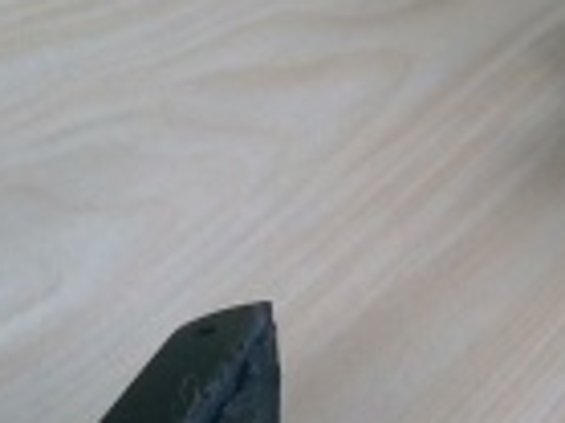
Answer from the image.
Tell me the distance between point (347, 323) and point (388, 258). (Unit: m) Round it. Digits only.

0.02

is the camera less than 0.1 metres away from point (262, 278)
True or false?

False

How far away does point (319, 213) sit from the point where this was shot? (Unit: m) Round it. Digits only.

0.22

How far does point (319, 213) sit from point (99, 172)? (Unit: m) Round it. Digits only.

0.05

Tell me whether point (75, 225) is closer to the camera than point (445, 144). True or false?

True

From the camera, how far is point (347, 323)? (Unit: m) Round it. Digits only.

0.20

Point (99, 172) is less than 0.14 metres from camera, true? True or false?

False

